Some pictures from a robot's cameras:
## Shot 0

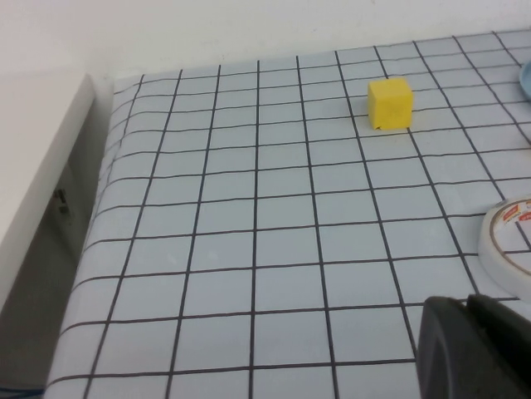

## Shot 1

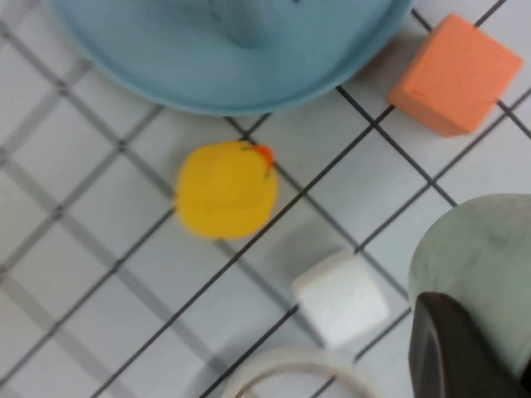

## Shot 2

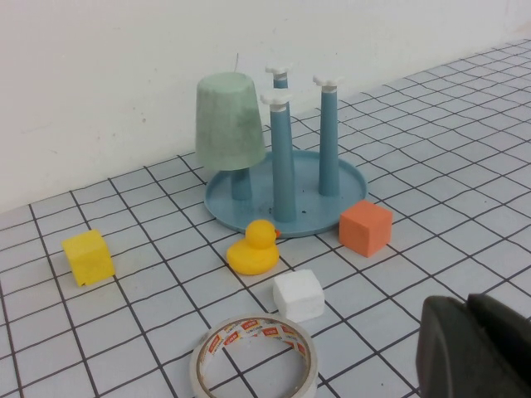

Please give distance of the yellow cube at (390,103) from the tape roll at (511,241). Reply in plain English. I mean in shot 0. It's about 17.7cm.
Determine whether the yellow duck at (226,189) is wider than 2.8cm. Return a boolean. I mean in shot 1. true
